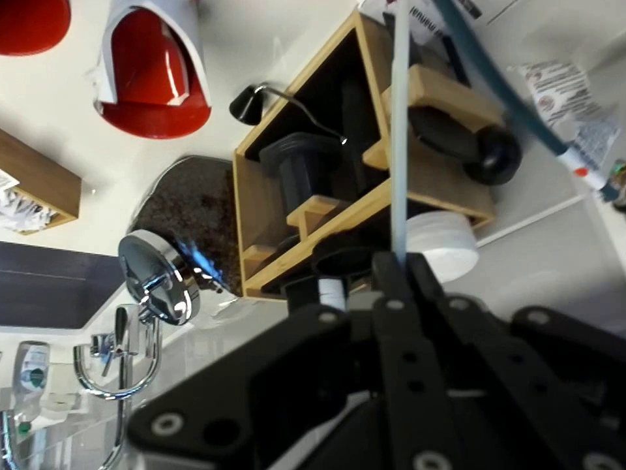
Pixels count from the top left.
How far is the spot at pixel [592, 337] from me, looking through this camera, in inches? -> 4.4 in from the camera.
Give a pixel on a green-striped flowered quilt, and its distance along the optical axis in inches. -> I don't see the green-striped flowered quilt anywhere in the frame.
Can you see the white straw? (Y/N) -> Y.
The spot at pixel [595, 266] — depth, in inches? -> 16.6 in or so.
